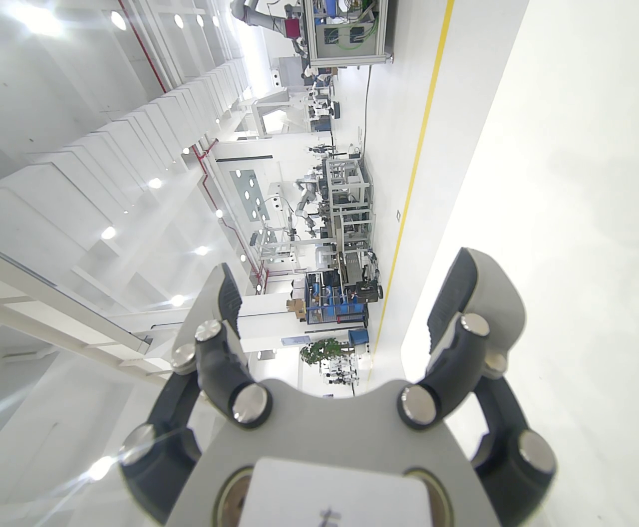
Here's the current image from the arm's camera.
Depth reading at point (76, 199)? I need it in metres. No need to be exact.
About 2.6 m.
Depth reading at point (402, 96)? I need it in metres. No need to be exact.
About 2.4 m.
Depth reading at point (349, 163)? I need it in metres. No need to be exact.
About 4.3 m.
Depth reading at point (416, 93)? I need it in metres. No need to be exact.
About 2.1 m.
